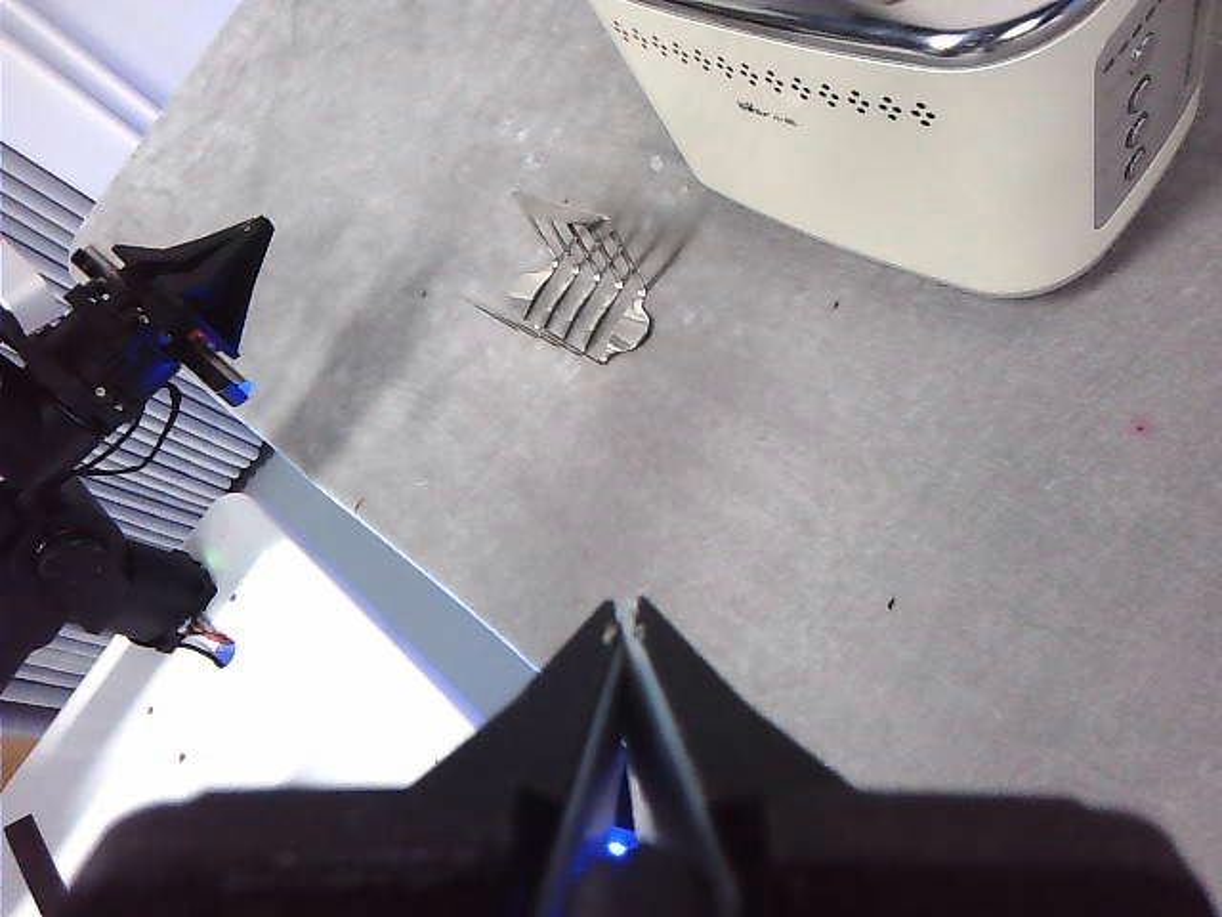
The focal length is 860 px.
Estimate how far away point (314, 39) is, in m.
0.791
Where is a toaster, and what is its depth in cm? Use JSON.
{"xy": [936, 115], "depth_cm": 30.7}
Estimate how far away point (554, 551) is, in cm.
48.9
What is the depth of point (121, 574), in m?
0.506
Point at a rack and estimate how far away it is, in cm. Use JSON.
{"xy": [583, 285], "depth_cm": 54.5}
